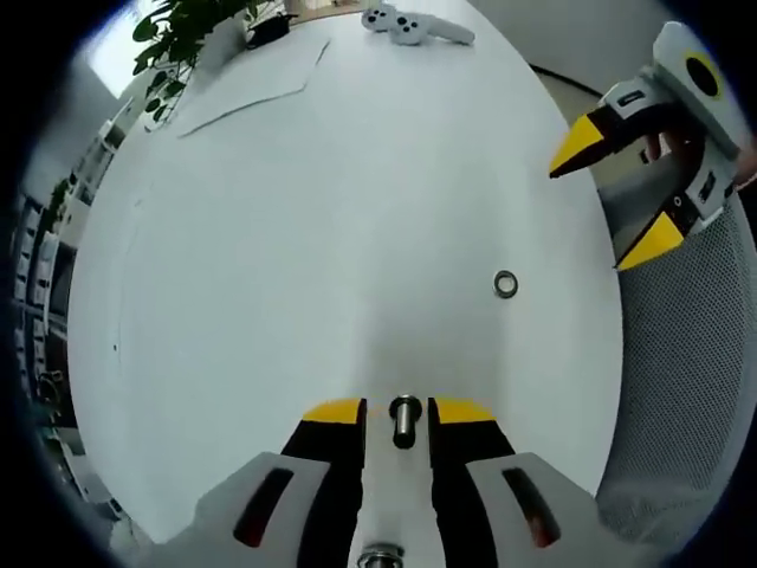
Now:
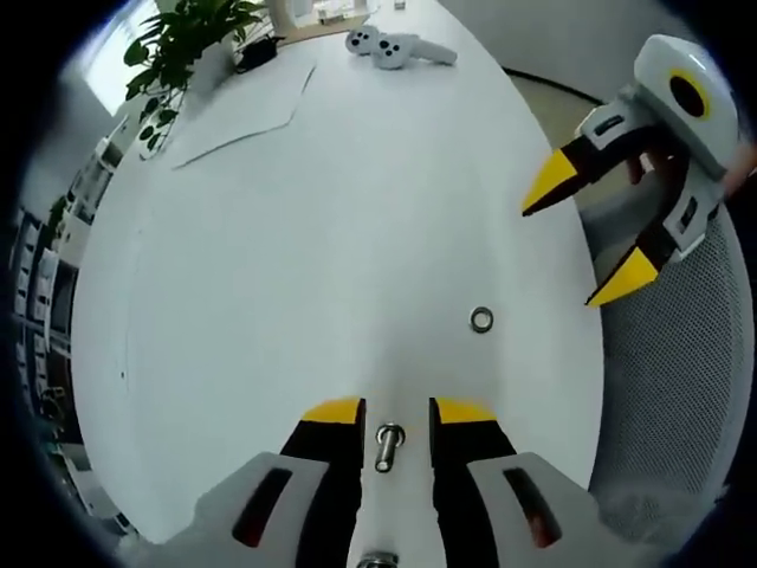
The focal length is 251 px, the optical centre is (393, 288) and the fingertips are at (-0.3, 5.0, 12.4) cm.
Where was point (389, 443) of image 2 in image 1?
[406, 415]
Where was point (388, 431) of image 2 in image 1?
[403, 404]
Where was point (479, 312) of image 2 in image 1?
[503, 277]
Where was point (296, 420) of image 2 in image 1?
[297, 420]
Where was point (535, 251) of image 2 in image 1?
[556, 222]
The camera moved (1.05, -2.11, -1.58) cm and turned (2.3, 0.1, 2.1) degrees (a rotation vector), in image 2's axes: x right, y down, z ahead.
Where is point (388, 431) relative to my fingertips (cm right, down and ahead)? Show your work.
Match in image 1: (403, 404)
Lens distortion: too large to triangulate
Depth ≈ 16.3 cm
Right of the camera ≈ -0.3 cm
Down from the camera ≈ 10.5 cm
From the fingertips = (right, down, depth) - fingertips = (-0.3, 10.5, 16.3) - (-0.3, 5.0, 12.4) = (0.0, 5.5, 3.9) cm
Is that point where the fingertips would close? no
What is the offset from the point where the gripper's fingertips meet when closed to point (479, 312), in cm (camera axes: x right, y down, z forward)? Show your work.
Match in image 1: (503, 277)
Lens distortion: small
Without the rotation = (503, 277) rotated by (-2.3, -0.1, -2.1) degrees = (502, 283)
Parallax in y = 283 - 312 = -29 px
Pixels from centre = 283 - 288 = -5 px
Depth = (focal length · move down - pixels from centre · move ahead) / parallax = (251 · (-2.11) - (-5) · (-1.58)) / (-29) = (-529.61 - 7.9) / (-29) = -537.51 / (-29) = 18.5 cm
Right of the camera ≈ 6.7 cm
Down from the camera ≈ 1.9 cm
From the fingertips = (right, down, depth) - fingertips = (6.7, 1.9, 18.5) - (-0.3, 5.0, 12.4) = (7.0, -3.1, 6.1) cm
Is that point where the fingertips would close? no
